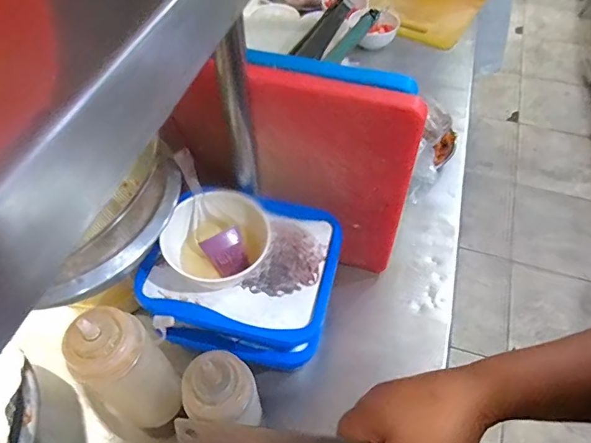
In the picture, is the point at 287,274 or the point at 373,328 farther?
the point at 373,328

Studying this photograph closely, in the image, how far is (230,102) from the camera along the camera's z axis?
0.46m

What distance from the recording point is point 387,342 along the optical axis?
616 mm

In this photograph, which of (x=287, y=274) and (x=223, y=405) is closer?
(x=223, y=405)

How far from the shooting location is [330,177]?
532 millimetres

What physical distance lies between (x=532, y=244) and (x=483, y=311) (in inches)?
15.28

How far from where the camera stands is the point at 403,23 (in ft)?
3.39

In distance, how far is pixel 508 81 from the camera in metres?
2.19

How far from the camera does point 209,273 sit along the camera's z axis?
49.4 centimetres

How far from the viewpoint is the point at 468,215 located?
171.9 centimetres

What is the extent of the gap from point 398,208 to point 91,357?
1.162 feet

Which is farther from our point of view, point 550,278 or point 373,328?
point 550,278

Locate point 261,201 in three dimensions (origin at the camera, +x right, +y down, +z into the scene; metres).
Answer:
(-0.041, -0.023, 0.540)

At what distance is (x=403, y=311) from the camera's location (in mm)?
614

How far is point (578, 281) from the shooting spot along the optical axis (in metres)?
1.55

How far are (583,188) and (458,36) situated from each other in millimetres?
1088

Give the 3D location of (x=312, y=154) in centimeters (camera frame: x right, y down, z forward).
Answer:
(1.9, -7.6, 51.5)

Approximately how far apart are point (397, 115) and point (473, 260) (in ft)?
4.09

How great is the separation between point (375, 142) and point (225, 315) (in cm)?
23.7

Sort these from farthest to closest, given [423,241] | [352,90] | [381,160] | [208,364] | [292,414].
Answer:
[423,241] → [292,414] → [381,160] → [352,90] → [208,364]

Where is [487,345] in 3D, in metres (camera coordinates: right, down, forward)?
(0.580, 0.375, 1.359)

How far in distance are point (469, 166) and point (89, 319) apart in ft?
6.27

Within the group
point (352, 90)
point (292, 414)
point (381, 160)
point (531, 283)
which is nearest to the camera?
point (352, 90)
